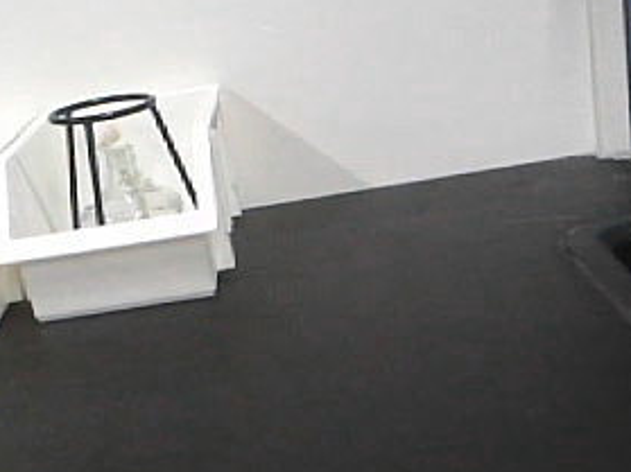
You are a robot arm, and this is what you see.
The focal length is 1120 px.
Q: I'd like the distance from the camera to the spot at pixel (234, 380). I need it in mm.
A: 639 millimeters
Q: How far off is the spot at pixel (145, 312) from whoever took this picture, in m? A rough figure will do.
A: 0.77 meters
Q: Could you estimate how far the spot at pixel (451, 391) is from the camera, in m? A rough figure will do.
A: 0.58 meters
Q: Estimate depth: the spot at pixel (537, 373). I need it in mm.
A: 590 millimeters
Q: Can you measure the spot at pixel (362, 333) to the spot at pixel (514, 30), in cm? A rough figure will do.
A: 39 centimeters
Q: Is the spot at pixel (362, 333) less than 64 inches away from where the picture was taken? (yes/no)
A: Yes
